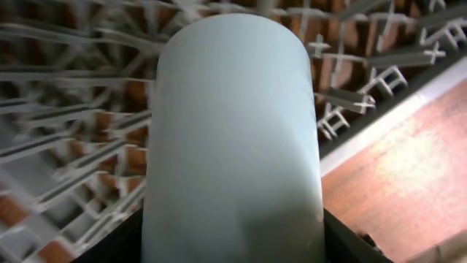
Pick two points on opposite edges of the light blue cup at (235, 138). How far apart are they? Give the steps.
Real size ≈ 5.8 cm
Edge pixels: (149, 138), (317, 138)
Size in the image = 317 - 149 = 168 px
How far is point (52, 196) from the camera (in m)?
0.28
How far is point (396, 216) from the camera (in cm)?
28.4
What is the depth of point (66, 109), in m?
0.27
